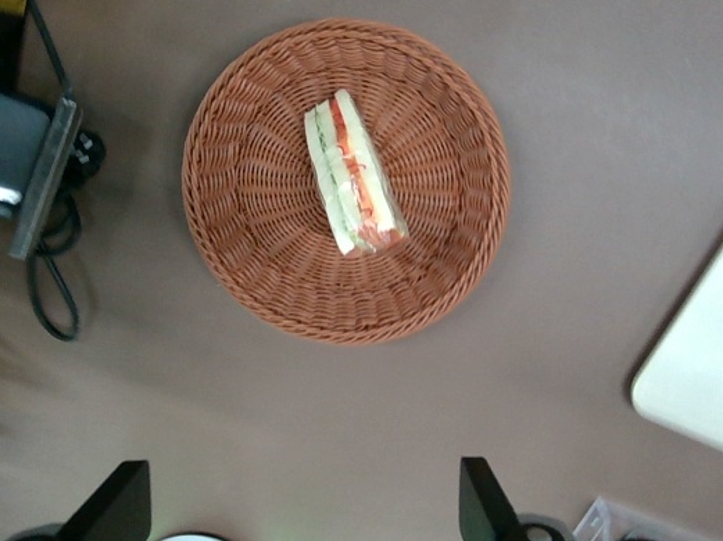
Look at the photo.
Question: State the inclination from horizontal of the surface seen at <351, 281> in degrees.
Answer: about 5 degrees

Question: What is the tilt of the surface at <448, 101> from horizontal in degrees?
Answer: about 65 degrees

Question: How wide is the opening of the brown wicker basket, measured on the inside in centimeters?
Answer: about 27.3 cm

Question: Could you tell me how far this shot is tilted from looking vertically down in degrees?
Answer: about 19 degrees

